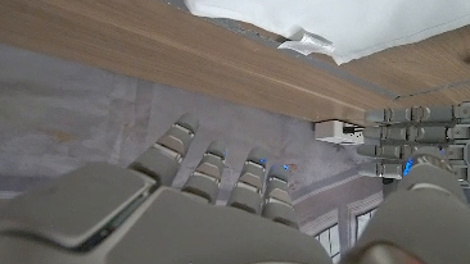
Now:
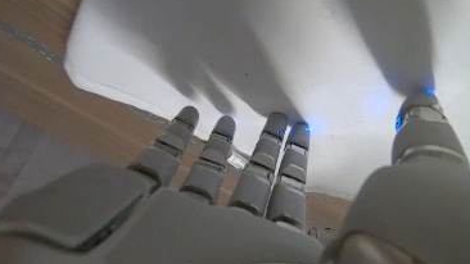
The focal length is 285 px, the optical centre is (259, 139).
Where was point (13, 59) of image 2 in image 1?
[141, 16]
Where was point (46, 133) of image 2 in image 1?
[155, 84]
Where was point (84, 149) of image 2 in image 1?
[182, 90]
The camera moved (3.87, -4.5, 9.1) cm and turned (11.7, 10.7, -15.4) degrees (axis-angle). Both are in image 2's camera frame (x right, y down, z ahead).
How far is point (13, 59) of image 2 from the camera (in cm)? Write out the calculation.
Same point in image 1: (141, 16)
Lens distortion: small, but non-square pixels can throw off triangulation
Depth ≈ 24.0 cm
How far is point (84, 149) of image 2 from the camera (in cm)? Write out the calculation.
Same point in image 1: (182, 90)
Lens distortion: small
Corrected for the turn = (182, 90) rotated by (-11.7, -10.7, 15.4) degrees = (133, 120)
Shift in x = 133 − 84 = 49 px
Pixels from centre = 133 − 259 = -126 px
Depth = (focal length × move right − pixels from centre × move ahead) ÷ shift = (285 × 3.87 − (-126) × 9.1) ÷ 49 = (1102.95 − (-1146.6)) ÷ 49 = 2249.55 ÷ 49 = 45.9 cm
